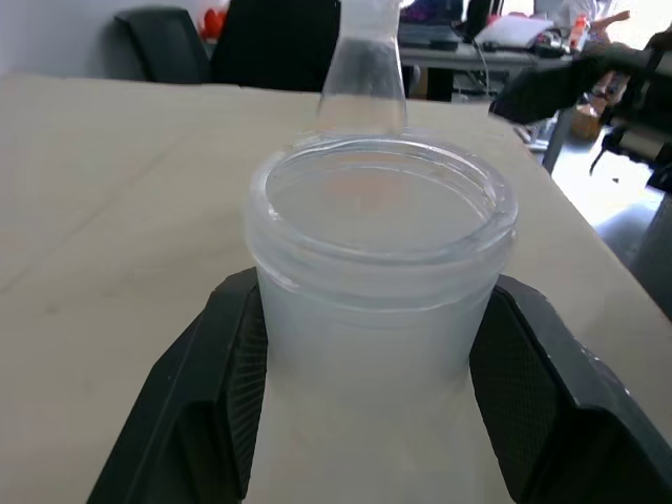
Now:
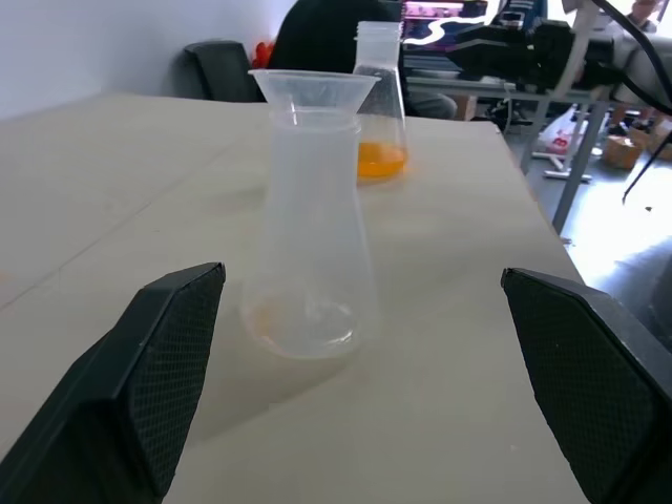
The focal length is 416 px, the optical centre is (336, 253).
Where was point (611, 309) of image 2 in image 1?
on the gripper
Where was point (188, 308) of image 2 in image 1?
on the gripper
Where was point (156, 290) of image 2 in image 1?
on the gripper
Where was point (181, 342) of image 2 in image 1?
on the gripper
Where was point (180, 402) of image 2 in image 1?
on the gripper
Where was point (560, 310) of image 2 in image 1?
on the gripper
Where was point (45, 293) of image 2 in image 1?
out of view
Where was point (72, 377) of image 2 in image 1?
on the gripper
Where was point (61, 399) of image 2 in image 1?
on the gripper
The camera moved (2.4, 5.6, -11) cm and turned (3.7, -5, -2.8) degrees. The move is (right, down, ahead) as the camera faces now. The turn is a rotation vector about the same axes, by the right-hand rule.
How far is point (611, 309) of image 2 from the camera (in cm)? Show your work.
Same point in image 1: it moves with the camera, so can't triangulate
Depth ≈ 7.1 cm
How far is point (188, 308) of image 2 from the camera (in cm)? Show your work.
Same point in image 1: it moves with the camera, so can't triangulate
Depth ≈ 7.7 cm
